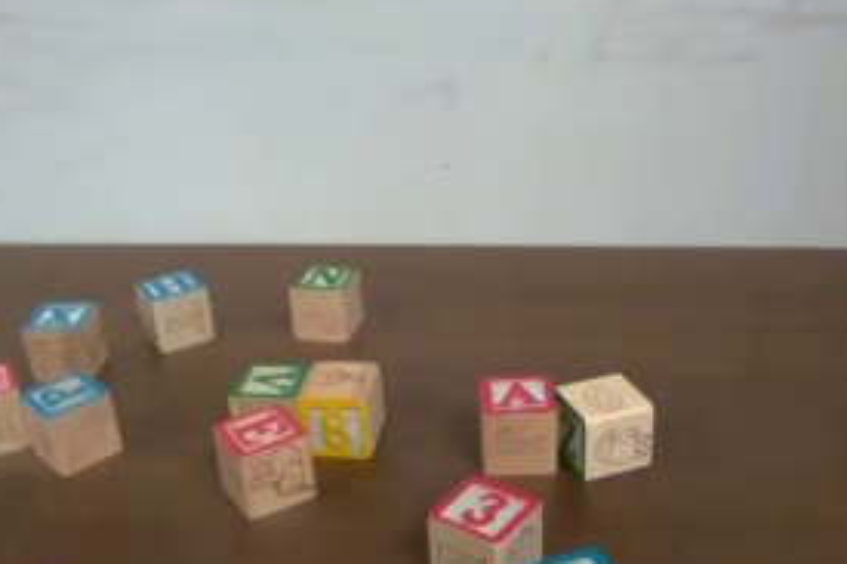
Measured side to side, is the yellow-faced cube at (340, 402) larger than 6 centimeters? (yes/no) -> No.
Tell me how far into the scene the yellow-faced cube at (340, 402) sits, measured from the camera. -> 419 millimeters, roughly.
